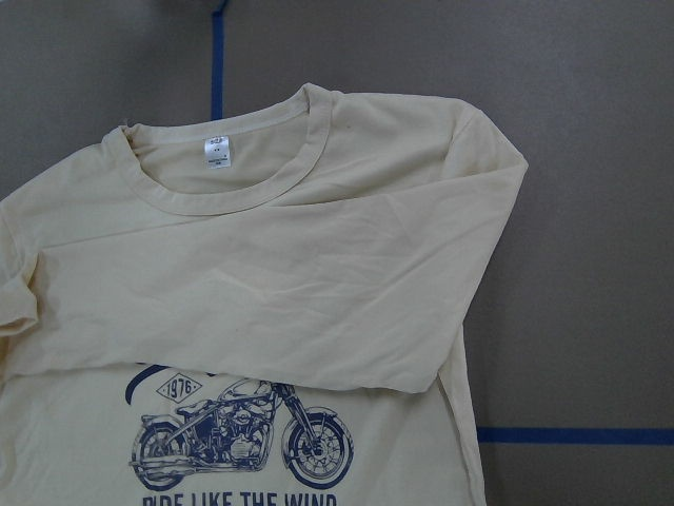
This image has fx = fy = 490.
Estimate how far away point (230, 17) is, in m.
0.417
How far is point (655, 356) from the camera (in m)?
0.311
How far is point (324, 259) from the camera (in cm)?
36.4
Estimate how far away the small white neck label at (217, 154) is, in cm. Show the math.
Physical size ≈ 2.6 cm
Edge pixels: (217, 137), (217, 168)
Apparent size = 168 - 137 = 31 px
Distance = focal length * physical size / apparent size = 490 * 2.6 / 31 = 41.1 cm
